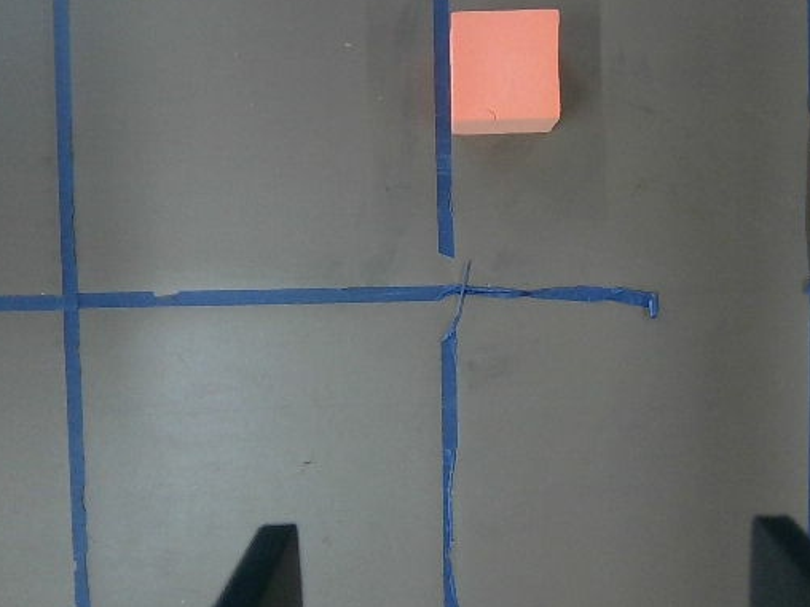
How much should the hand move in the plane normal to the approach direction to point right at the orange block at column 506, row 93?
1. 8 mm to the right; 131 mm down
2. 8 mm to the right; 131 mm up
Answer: 2
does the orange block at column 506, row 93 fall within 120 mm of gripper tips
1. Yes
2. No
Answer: 2
